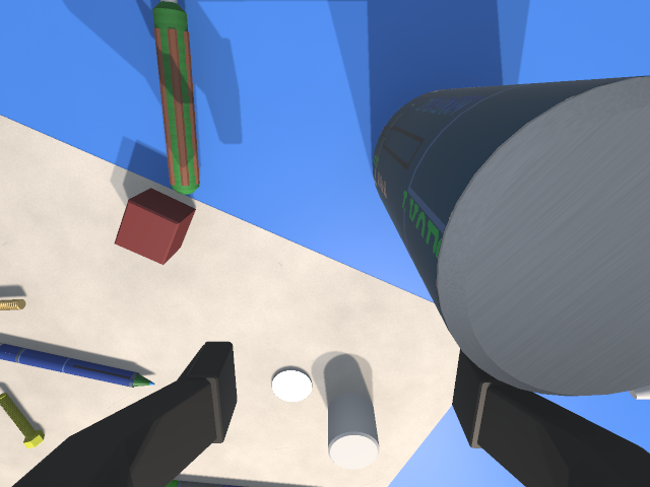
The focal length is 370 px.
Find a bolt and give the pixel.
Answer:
[21, 422]

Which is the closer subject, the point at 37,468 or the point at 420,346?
the point at 37,468

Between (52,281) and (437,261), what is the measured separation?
222mm

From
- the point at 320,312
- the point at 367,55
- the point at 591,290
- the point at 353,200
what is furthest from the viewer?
the point at 320,312

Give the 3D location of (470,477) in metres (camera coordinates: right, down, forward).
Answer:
(0.105, 0.168, 0.263)

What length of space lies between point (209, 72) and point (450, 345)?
196 millimetres

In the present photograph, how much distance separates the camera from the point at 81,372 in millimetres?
219

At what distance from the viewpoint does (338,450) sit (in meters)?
0.21

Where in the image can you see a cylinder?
(352, 431)

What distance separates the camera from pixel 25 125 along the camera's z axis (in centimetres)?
17.5

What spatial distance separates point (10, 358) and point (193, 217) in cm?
14.4

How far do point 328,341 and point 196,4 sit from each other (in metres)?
0.18

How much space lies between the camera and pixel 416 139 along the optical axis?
11.0cm

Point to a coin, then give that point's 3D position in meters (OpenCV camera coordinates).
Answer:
(291,385), at (-0.021, 0.089, 0.230)

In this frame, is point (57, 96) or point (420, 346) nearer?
point (57, 96)

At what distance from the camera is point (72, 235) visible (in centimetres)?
19.6

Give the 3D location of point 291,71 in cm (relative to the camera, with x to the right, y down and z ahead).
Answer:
(-1.5, -7.8, 16.5)

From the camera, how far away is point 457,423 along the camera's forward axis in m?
0.24

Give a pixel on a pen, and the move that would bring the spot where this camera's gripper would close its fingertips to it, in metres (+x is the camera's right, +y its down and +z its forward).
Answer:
(72,366), offset (-0.158, 0.028, 0.091)

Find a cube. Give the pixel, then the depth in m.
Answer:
[154, 225], 0.168 m

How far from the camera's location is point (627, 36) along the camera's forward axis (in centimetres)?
15.9

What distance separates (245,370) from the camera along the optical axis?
0.23 m

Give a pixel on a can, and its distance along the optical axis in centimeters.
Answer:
(531, 225), 6.3 centimeters
